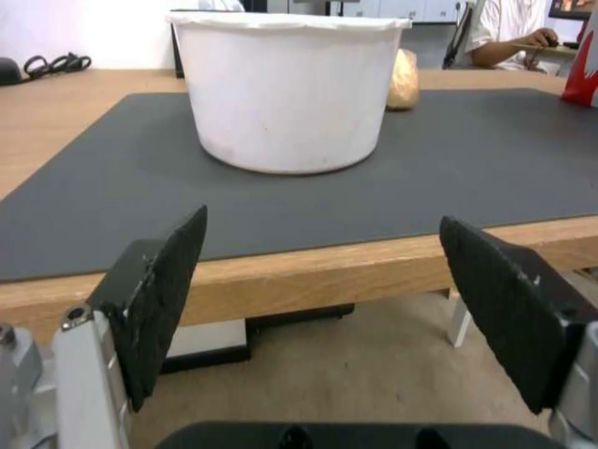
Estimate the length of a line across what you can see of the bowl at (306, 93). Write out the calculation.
Real span ≈ 18.9 cm
Endpoints: (187, 91), (387, 96)
Span in the image = √((387 - 187)² + (96 - 91)²) = 200 px
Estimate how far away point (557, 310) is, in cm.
7.4
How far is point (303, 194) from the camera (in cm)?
25.9
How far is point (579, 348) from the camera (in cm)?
7.1
